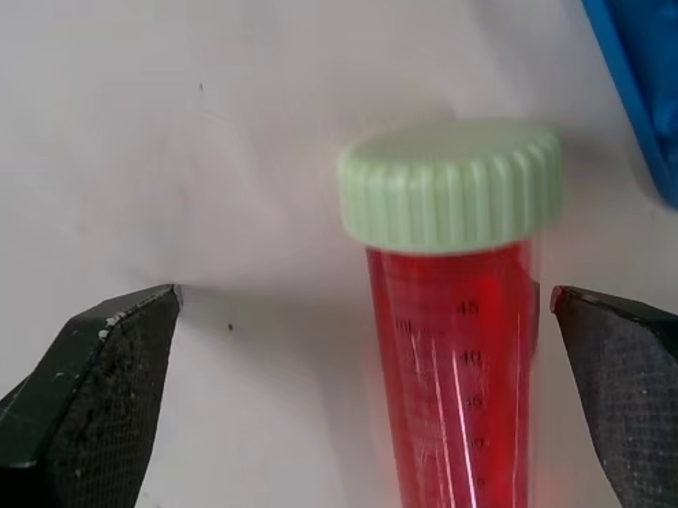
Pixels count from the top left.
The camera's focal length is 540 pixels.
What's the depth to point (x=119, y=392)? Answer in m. Somewhere near 0.070 m.
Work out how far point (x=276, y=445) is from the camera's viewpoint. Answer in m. Around 0.114 m.
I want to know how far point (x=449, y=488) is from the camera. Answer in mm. Roughly 97 mm from the viewpoint.
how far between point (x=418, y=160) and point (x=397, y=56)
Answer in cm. Roughly 2.5 cm.
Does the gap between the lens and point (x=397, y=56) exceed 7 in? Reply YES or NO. NO.
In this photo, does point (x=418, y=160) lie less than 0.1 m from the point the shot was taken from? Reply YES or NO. YES.
